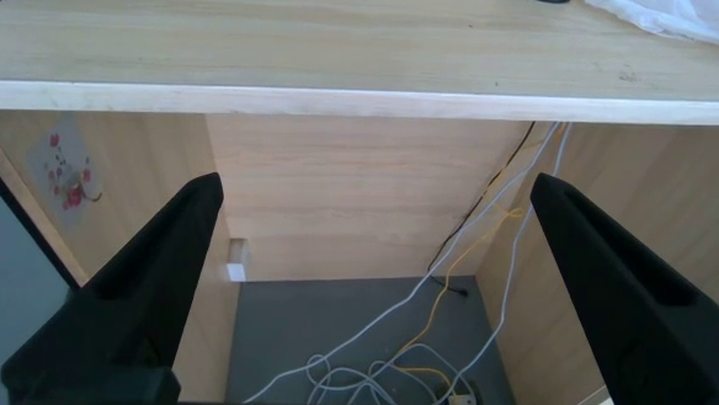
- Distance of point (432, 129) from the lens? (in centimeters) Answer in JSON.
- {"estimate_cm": 86}
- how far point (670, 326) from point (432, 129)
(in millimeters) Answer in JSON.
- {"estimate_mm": 807}
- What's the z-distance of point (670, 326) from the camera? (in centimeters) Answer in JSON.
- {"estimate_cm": 8}
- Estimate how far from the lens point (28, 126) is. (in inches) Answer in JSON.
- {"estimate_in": 11}
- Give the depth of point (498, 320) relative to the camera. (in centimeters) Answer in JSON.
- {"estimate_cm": 113}
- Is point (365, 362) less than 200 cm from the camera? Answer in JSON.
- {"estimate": true}
